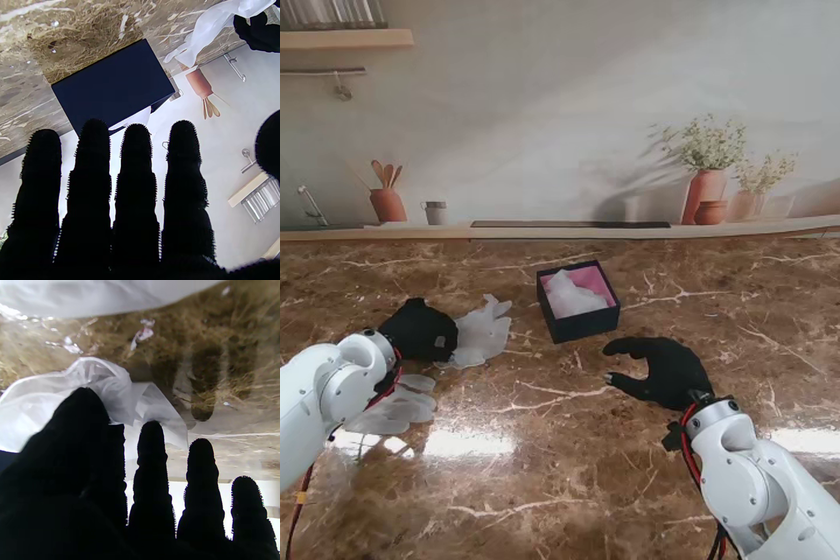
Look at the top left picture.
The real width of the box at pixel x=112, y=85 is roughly 7 cm.
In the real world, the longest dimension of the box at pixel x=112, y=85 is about 12 cm.
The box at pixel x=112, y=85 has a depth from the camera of 25 cm.
